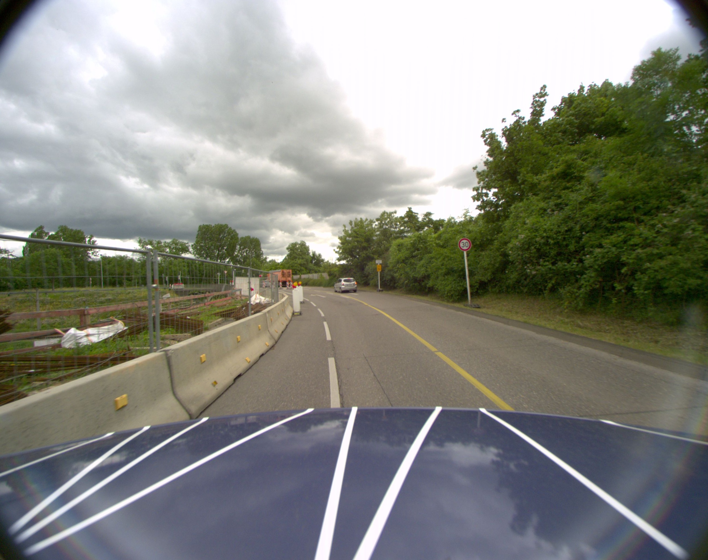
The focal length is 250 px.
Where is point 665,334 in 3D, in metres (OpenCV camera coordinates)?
(6.50, 1.07, 5.21)

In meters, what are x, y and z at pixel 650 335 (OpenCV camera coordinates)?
(6.41, 1.15, 5.40)

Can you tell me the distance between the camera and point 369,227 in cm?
3862

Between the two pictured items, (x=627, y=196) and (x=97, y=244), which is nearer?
(x=627, y=196)

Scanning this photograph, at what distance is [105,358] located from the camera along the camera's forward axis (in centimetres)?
535

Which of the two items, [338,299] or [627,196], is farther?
[338,299]

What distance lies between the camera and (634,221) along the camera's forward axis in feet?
19.2

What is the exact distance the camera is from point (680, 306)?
17.2ft

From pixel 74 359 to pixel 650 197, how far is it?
44.4 feet

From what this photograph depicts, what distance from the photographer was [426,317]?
1003cm

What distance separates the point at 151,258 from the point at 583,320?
101841mm

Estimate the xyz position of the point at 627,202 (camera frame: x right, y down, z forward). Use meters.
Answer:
(6.66, -1.97, 6.09)

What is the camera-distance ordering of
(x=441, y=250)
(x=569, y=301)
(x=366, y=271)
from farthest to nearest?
(x=366, y=271) > (x=441, y=250) > (x=569, y=301)

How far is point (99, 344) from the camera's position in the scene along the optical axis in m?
6.15

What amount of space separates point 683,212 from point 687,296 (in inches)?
94.2

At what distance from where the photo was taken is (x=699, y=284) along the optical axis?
4537 mm

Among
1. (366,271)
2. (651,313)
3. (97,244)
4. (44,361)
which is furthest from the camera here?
(97,244)

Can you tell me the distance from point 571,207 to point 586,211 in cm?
57

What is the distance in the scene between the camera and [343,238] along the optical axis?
38.6m

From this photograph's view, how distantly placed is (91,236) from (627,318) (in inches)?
4548

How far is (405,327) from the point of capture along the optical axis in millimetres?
8358

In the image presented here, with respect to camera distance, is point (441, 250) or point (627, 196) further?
point (441, 250)

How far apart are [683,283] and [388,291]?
20.5 m
